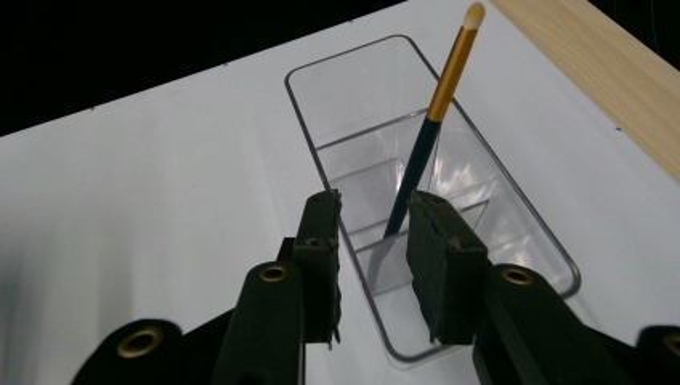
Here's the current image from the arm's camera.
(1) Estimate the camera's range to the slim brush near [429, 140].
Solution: 148 millimeters.
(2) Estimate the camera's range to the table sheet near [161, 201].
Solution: 254 millimeters.
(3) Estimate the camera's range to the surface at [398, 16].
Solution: 324 millimeters.
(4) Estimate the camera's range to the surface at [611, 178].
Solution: 225 millimeters.
